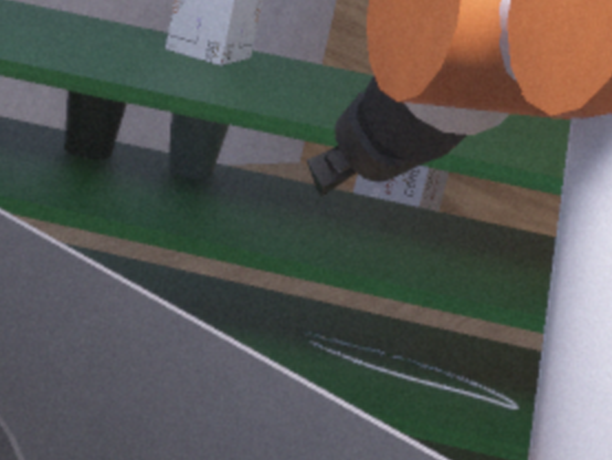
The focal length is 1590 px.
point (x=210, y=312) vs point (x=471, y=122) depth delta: 94.7 cm.
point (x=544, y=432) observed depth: 80.7 cm.
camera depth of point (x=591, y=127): 79.6 cm.
